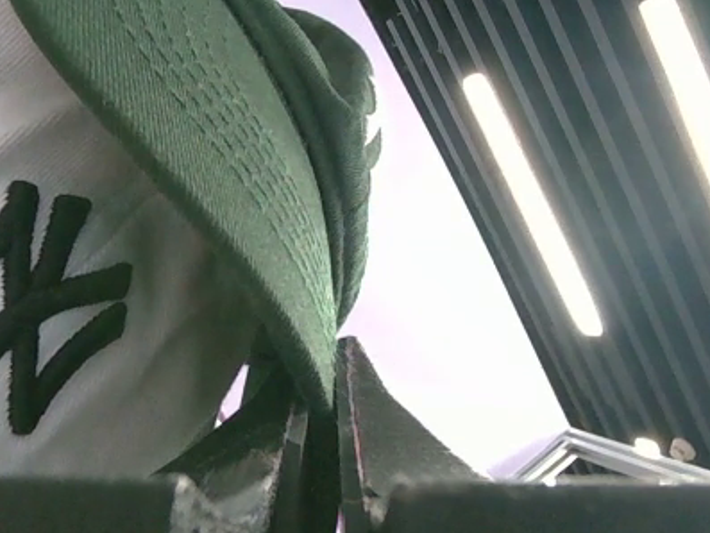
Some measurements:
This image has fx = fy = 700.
Report the depth value at the spot at pixel column 524, row 147. [m] Number only.
=> 2.91
What is the depth value of the spot at pixel column 564, row 129? [m] Number only.
=> 2.66
Estimate depth: the spot at pixel column 224, row 199. [m] Number only.
=> 0.12
what is distance of the spot at pixel column 405, row 269 to the camera
[m] Number only.
=> 1.02
